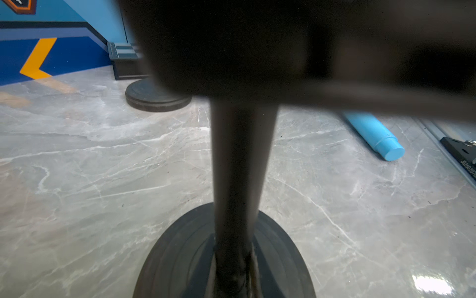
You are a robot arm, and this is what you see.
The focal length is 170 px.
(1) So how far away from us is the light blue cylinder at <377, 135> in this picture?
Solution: approx. 26.1 centimeters
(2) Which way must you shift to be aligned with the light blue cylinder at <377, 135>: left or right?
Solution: right
